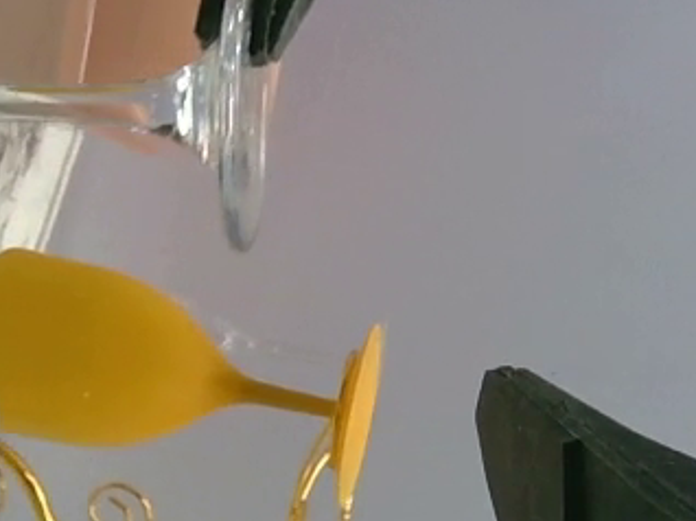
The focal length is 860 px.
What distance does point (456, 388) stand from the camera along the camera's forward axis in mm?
777

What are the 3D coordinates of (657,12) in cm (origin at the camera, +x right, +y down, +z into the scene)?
(30.8, -24.8, 89.3)

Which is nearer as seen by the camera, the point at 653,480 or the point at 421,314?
the point at 653,480

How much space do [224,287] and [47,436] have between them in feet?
1.54

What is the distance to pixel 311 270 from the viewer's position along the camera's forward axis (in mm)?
819

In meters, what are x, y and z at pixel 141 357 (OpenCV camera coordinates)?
(-0.083, 0.039, 0.339)

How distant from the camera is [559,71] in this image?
0.88m

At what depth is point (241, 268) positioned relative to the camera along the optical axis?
0.82 meters

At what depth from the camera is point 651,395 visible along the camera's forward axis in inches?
30.28

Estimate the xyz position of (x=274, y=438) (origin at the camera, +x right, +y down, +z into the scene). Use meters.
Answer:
(-0.067, 0.160, 0.768)

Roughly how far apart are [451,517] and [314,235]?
11.32 inches

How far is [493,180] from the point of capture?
84.2 centimetres

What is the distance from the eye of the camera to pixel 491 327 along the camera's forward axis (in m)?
0.79

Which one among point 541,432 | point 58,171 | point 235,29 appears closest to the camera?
point 541,432

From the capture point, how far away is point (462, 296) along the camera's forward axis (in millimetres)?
805

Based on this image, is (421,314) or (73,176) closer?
(421,314)

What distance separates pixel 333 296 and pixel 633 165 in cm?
31.0

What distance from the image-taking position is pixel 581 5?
2.961ft

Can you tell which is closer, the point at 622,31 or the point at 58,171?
the point at 58,171

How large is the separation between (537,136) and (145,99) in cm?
70.4

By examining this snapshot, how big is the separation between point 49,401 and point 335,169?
1.797 feet

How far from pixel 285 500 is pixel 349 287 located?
203mm

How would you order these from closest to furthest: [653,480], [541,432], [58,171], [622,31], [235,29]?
[653,480] → [541,432] → [235,29] → [58,171] → [622,31]
